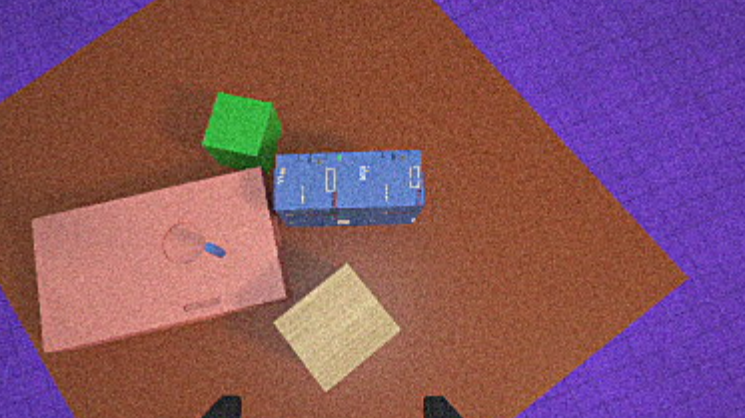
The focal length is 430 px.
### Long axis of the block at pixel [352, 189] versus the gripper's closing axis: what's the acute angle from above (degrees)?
1

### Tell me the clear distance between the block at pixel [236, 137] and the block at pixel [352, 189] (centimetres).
1.6

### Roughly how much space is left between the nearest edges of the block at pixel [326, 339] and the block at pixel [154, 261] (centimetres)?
1.1

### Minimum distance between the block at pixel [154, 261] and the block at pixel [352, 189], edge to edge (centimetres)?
0.7

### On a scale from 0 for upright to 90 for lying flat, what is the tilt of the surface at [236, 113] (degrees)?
90

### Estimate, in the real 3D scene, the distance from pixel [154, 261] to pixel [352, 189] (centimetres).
15.1

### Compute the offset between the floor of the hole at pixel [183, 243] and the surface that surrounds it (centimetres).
0.3

